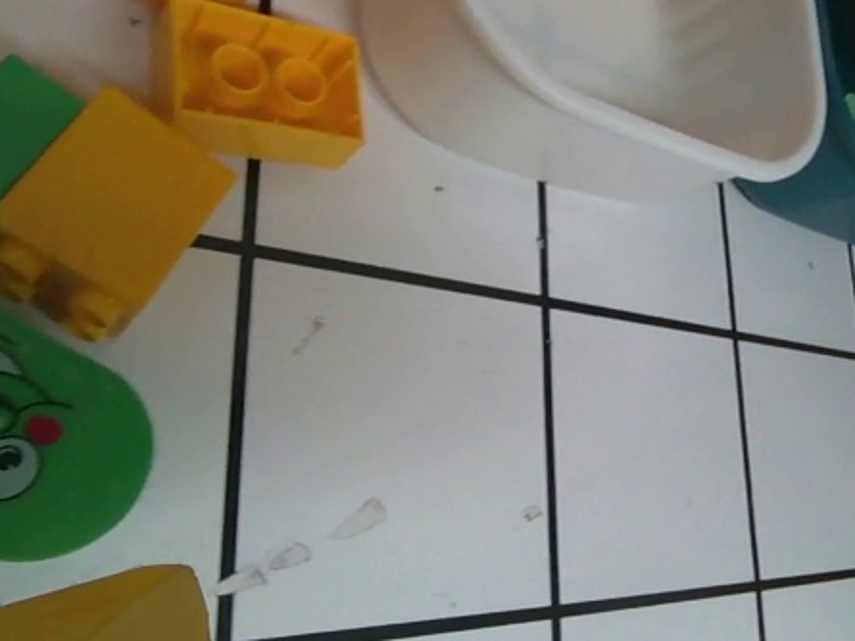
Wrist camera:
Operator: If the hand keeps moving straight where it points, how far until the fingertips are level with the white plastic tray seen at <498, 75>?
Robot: 133 millimeters.
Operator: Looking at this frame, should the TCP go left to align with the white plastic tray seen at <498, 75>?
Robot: Yes.
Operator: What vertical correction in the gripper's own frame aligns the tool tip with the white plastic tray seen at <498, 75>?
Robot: Up by 44 millimeters.
